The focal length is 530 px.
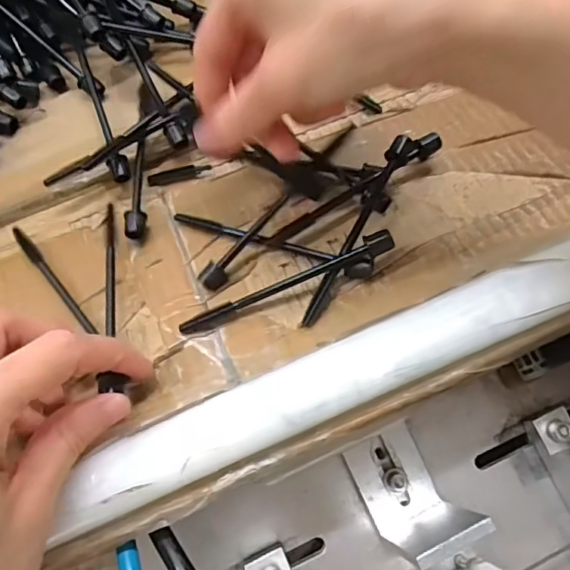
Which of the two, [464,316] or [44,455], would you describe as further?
[464,316]

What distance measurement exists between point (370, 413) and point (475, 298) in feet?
0.210

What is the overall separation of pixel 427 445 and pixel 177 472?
14.8cm

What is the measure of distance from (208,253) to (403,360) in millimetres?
107

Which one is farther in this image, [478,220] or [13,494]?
[478,220]

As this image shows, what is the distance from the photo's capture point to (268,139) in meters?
0.224

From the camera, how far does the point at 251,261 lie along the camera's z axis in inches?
9.96

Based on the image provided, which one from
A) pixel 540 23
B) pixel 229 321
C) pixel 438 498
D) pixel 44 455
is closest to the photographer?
pixel 540 23

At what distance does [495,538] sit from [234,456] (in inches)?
6.65

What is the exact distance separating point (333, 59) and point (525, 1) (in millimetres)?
56

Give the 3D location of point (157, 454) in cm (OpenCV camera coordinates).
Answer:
(-4.7, 6.3, 19.9)

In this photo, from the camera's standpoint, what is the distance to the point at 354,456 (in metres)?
0.279

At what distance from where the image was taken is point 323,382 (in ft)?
0.686

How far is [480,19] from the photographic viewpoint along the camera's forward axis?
152 mm

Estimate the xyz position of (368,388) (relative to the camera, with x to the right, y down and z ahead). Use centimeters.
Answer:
(3.2, 4.0, 20.7)

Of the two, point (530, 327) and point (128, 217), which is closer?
point (530, 327)

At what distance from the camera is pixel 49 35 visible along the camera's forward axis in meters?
0.295

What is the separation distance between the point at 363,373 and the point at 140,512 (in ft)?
0.329

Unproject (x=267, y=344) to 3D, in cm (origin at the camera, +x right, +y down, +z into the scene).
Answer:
(-0.7, 2.6, 23.0)

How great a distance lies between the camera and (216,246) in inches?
10.26

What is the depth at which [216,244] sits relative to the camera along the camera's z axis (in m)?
0.261

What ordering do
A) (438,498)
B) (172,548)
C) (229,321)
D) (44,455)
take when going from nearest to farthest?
(44,455)
(172,548)
(229,321)
(438,498)

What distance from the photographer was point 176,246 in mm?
262
